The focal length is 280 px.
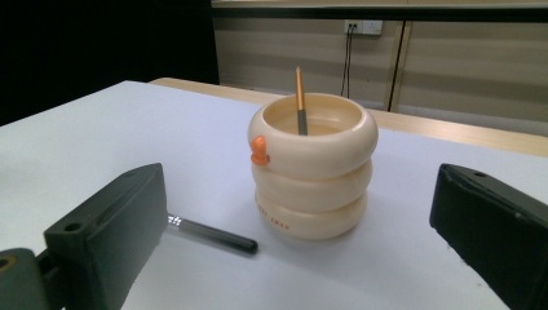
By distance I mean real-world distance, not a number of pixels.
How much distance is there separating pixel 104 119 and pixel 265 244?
0.39 m

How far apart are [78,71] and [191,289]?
0.91 metres

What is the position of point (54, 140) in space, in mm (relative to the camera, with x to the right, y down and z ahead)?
(-328, -23, 417)

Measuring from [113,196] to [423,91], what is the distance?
1.52 m

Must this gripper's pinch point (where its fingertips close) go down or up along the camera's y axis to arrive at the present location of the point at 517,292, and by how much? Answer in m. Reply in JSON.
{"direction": "down", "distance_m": 0.024}

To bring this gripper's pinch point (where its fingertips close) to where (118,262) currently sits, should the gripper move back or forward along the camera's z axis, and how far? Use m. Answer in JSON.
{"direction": "back", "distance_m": 0.047}

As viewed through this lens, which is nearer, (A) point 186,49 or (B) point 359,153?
(B) point 359,153

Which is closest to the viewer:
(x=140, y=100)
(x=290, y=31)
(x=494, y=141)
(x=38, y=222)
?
(x=38, y=222)

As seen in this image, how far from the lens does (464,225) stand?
77mm

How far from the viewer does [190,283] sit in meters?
0.21

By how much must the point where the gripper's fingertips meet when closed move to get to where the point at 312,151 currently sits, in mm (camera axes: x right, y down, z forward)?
(17, -11, 74)

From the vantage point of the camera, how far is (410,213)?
25.7 cm

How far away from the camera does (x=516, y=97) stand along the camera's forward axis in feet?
3.88

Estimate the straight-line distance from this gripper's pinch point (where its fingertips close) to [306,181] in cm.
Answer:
9.1

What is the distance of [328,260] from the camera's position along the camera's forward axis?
221 mm

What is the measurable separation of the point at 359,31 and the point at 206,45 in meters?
0.73

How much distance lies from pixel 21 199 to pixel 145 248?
33.2cm

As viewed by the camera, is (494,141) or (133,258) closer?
(133,258)

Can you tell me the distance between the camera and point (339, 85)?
1.51m

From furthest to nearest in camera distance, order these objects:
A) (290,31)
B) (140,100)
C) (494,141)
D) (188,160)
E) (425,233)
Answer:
(290,31), (140,100), (494,141), (188,160), (425,233)

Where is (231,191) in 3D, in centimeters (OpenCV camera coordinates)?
(-4.3, 3.9, 29.8)

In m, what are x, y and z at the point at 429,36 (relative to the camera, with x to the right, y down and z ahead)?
(0.690, -0.522, 1.224)

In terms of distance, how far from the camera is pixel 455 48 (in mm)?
1202

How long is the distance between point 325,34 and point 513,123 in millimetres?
951

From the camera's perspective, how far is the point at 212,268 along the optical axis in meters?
0.22

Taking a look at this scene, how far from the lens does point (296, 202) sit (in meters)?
0.21
